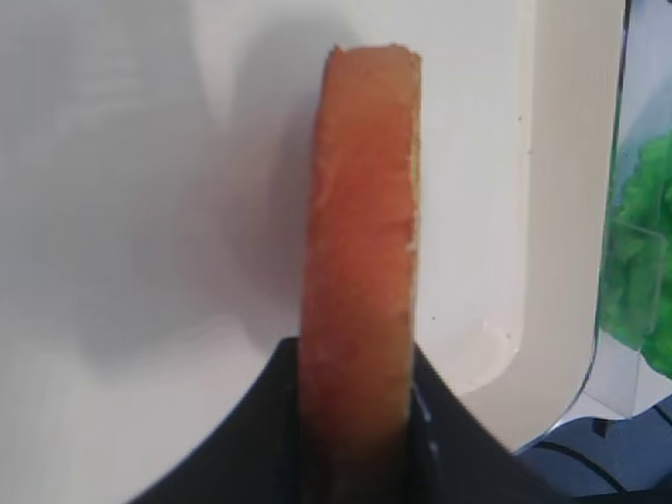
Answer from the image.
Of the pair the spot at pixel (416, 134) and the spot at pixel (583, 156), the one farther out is the spot at pixel (583, 156).
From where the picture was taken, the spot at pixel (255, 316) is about 16.7 centimetres away.
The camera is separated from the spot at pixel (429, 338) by 20.5 centimetres.
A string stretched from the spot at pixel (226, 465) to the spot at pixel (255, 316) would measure 9.1 centimetres.
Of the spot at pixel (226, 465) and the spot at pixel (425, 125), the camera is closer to the spot at pixel (226, 465).
